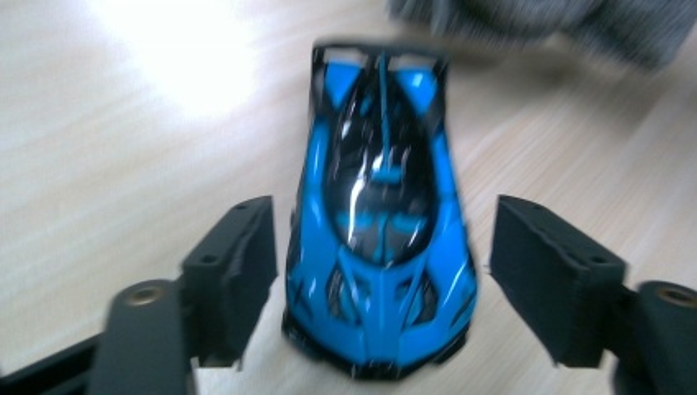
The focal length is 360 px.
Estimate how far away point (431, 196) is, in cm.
14.1
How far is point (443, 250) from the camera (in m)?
0.129
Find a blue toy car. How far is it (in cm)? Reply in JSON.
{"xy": [380, 275], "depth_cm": 12.3}
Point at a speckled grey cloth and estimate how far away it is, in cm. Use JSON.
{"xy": [635, 30], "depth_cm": 17.4}
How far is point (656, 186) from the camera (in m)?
0.191
